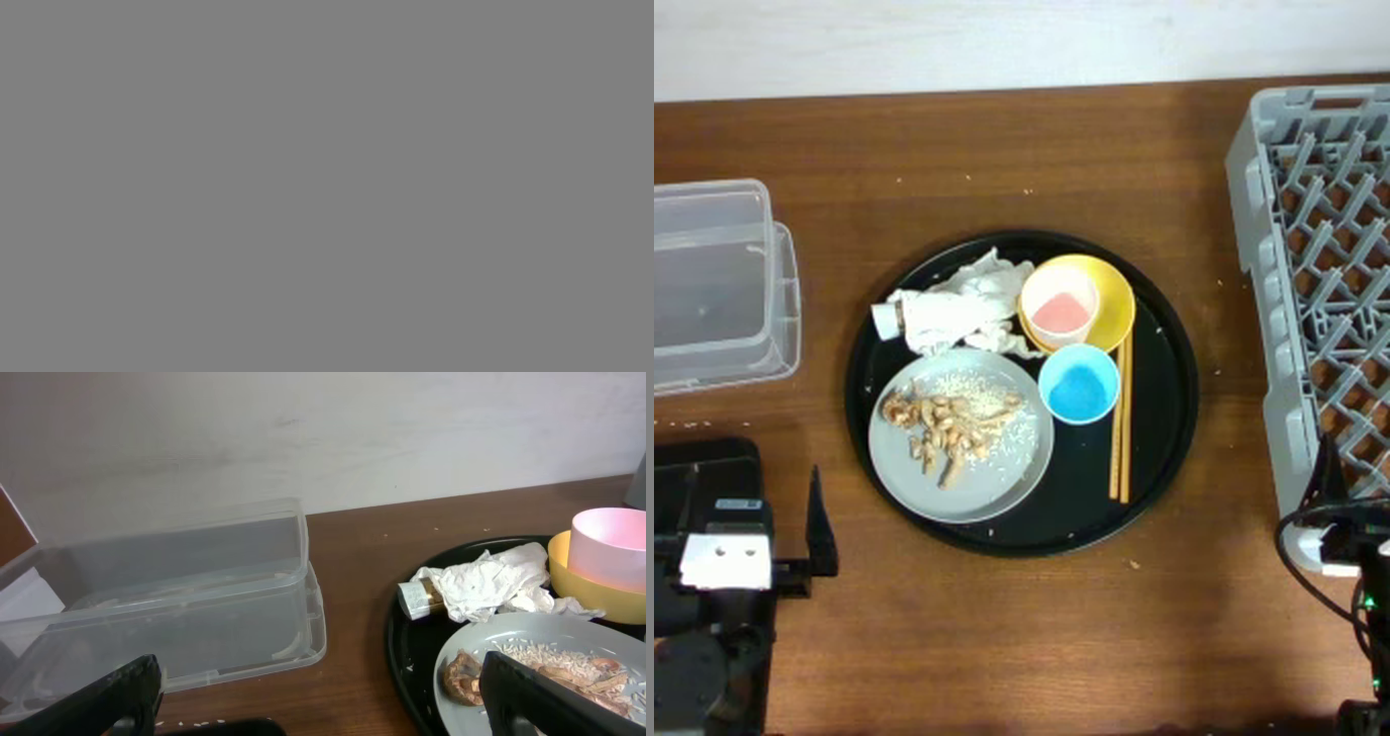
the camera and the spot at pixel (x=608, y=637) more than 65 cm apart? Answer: No.
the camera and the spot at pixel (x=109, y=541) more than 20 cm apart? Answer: Yes.
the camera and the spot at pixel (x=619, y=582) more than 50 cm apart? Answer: No.
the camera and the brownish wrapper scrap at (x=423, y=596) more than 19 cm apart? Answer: Yes.
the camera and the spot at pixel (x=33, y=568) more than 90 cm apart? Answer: No.
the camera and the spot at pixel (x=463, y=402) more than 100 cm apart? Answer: No.
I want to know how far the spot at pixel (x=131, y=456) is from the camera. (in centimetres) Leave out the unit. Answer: 55.8
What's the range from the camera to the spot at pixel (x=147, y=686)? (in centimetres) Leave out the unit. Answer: 8.8
